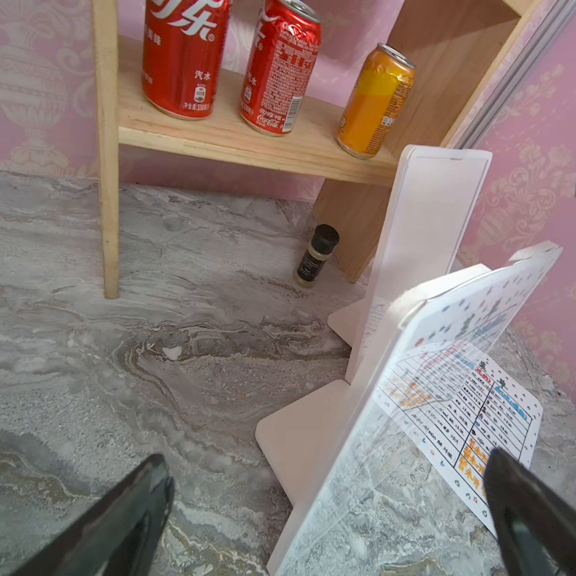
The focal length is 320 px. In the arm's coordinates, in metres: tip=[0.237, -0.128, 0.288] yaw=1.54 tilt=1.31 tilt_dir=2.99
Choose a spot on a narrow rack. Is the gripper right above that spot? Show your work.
Narrow rack: at (304, 433)
Where the gripper would land: below the picture
Offset right in the picture ≈ 0.090 m
Offset up in the picture ≈ 0.130 m
Picture right, in the arm's axes = (cos(yaw), sin(yaw)) = (cos(1.54), sin(1.54)) = (0.031, 1.000)
Picture up, in the arm's axes = (-sin(yaw), cos(yaw)) = (-1.000, 0.031)
Move = offset right × picture right + offset up × picture up = 0.090 × (0.031, 1.000) + 0.130 × (-1.000, 0.031) = (-0.127, 0.094) m
Goal = tip + move = (0.237, -0.128) + (-0.127, 0.094) = (0.110, -0.034) m
Distance to move = √((-0.127)² + 0.094²) = 0.158 m
Lined up (within 0.02 m)? 0.158 ≥ 0.02, so no
